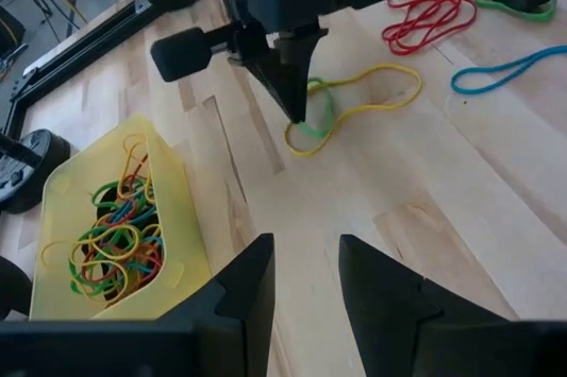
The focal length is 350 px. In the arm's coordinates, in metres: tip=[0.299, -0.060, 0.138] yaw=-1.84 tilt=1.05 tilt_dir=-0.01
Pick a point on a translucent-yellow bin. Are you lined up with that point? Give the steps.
Translucent-yellow bin: at (93, 169)
Going straight down, the gripper lands at: (383, 343)
Offset right in the image ~ -0.256 m
Offset up in the image ~ 0.181 m
Image right, in the arm's axes = (cos(yaw), sin(yaw)) = (cos(-1.84), sin(-1.84)) = (-0.266, -0.964)
Image up, in the arm's axes = (-sin(yaw), cos(yaw)) = (0.964, -0.266)
Move = offset right * image right + offset up * image up = -0.256 * (-0.266, -0.964) + 0.181 * (0.964, -0.266) = (0.243, 0.199) m
Goal = tip + move = (0.299, -0.060) + (0.243, 0.199) = (0.542, 0.139) m
Distance to move = sqrt(0.243**2 + 0.199**2) = 0.314 m
Lined up (within 0.02 m)? 0.314 >= 0.02, so no
